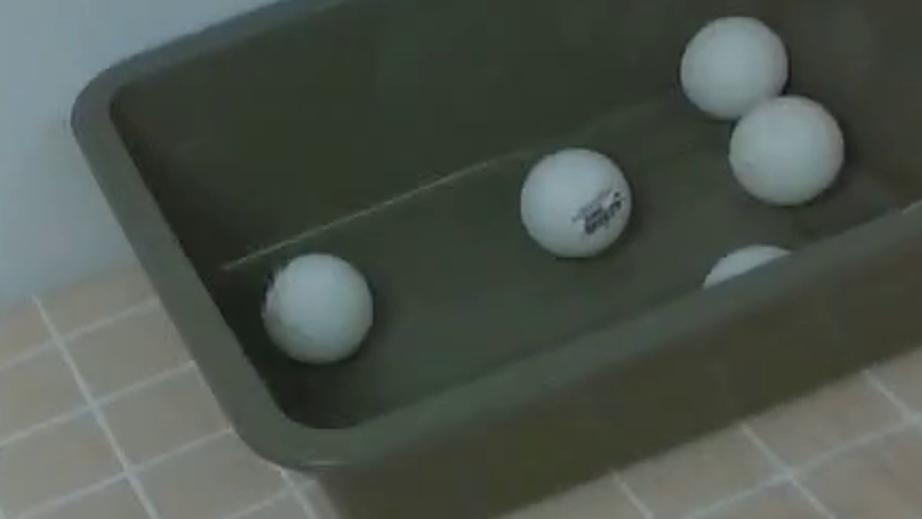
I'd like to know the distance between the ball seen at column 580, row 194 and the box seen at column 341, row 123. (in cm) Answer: Around 10.0 cm
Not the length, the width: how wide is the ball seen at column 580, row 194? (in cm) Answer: Around 3.9 cm
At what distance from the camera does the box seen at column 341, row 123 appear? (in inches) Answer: Around 29.2 in
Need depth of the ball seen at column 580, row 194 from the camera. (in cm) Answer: Around 69.5 cm
